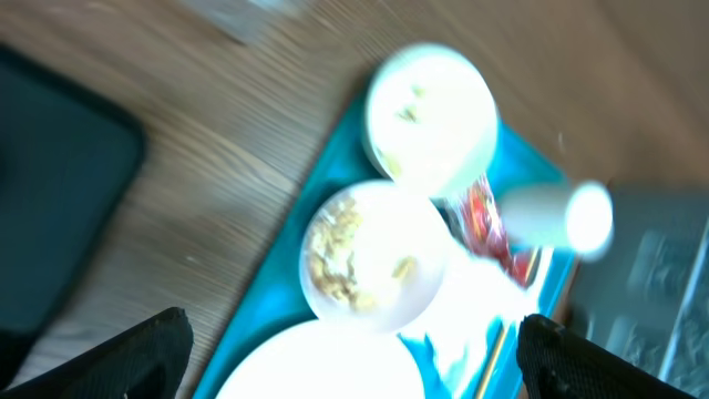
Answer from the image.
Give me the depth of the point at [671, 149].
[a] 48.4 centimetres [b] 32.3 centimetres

[a] 48.4 centimetres

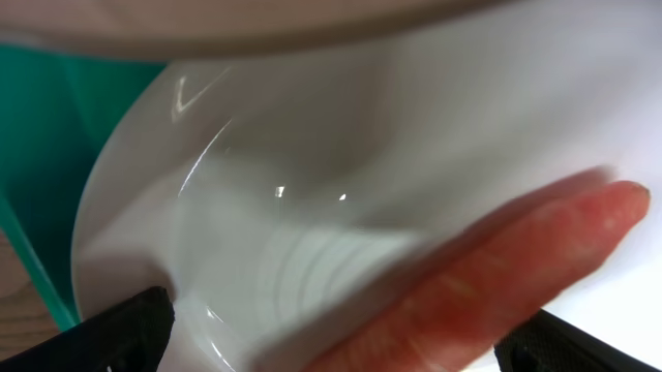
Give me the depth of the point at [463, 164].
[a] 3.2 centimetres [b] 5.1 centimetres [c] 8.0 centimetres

[c] 8.0 centimetres

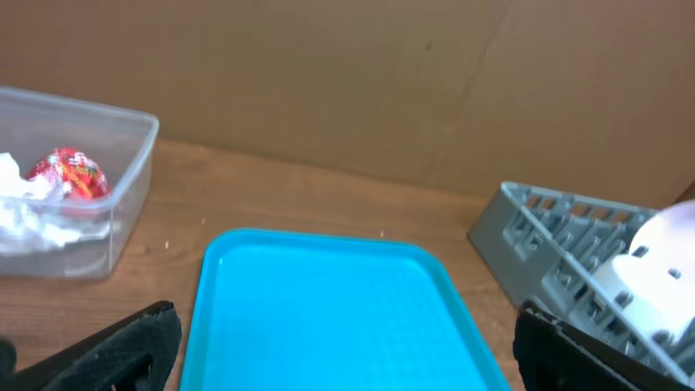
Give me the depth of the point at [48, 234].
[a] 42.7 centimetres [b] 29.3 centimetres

[b] 29.3 centimetres

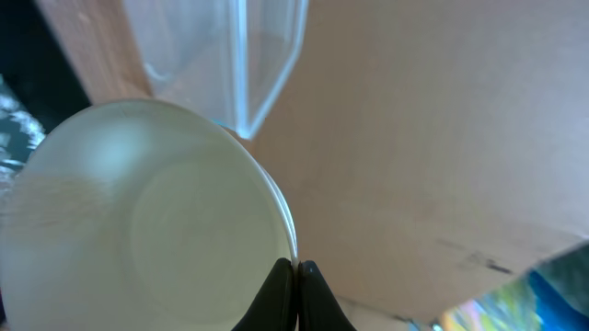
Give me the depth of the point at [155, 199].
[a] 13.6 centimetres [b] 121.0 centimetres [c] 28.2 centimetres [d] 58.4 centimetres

[a] 13.6 centimetres

